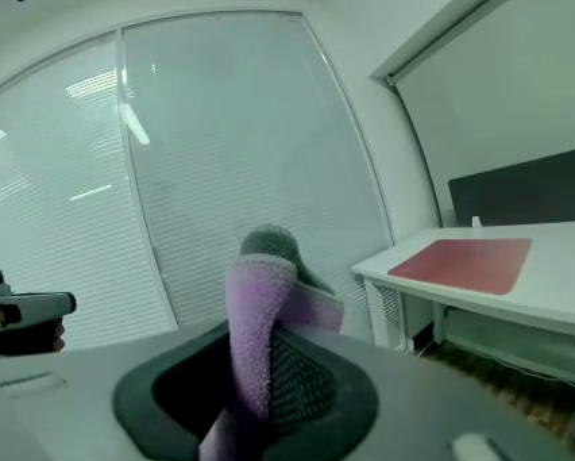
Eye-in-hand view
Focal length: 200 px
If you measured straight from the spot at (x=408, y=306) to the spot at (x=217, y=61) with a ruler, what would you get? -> approx 1.797 m
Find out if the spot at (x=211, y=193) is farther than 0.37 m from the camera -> yes
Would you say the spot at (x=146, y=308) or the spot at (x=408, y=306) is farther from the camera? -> The more distant is the spot at (x=408, y=306).
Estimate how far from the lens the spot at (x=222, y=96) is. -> I'd estimate 0.852 m.
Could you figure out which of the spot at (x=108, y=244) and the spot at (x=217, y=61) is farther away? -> Probably the spot at (x=217, y=61).
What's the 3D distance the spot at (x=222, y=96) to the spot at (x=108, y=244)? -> It comes to 0.863 m.
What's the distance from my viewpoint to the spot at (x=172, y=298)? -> It's 0.752 m away.
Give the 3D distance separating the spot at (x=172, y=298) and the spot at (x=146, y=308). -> Somewhere around 0.121 m.
